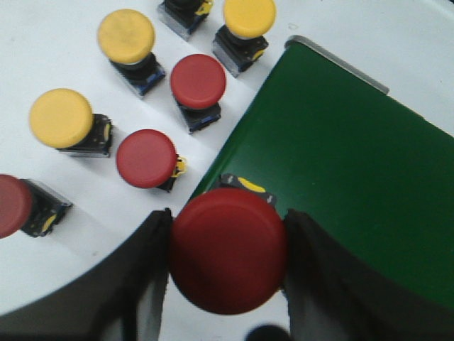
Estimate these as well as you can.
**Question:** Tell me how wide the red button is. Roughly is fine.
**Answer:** ~0.04 m

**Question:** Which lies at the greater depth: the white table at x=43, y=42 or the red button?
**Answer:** the white table

